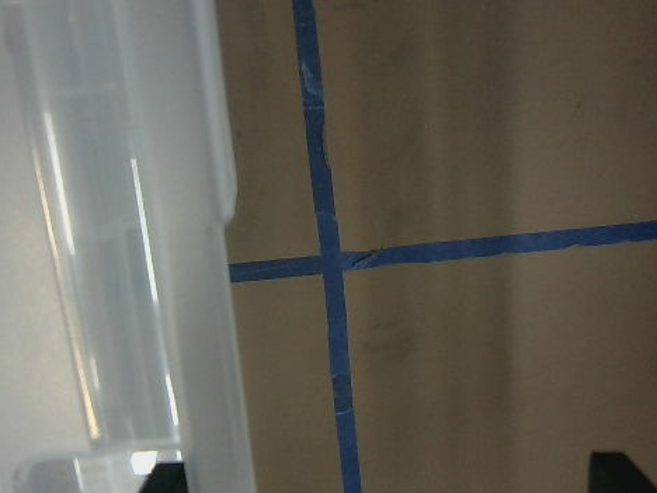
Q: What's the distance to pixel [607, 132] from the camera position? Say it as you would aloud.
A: three hundred nine millimetres
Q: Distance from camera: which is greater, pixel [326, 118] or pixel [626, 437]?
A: pixel [626, 437]
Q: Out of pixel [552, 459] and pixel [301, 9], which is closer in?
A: pixel [301, 9]
